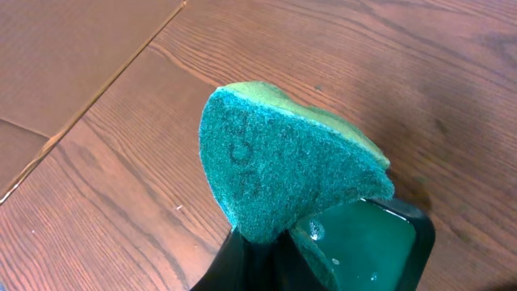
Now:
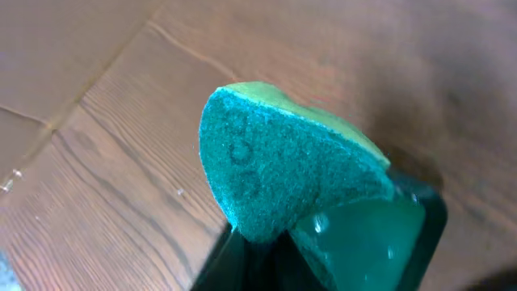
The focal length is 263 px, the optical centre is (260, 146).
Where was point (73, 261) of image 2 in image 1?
[68, 276]
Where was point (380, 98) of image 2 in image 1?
[372, 123]
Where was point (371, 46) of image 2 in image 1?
[365, 74]
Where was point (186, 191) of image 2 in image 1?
[185, 207]
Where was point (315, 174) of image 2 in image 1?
moved
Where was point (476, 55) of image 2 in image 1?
[460, 86]
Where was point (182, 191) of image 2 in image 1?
[181, 206]
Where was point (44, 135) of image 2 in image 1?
[45, 149]
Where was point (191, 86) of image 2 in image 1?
[193, 106]
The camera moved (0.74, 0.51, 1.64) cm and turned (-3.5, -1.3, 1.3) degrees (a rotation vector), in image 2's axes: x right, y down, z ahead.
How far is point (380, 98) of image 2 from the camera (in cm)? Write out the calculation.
Same point in image 1: (372, 123)
Lens distortion: small
Without the rotation = (372, 123) rotated by (3.5, 1.3, -1.3) degrees = (379, 104)
Parallax in y = 104 - 98 = 6 px, too small to triangulate
Depth ~ 32.8 cm
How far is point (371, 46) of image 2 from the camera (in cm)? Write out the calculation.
Same point in image 1: (365, 74)
Lens distortion: small
Without the rotation = (365, 74) rotated by (3.5, 1.3, -1.3) degrees = (372, 53)
Parallax in y = 53 - 46 = 7 px, too small to triangulate
Depth ~ 35.2 cm
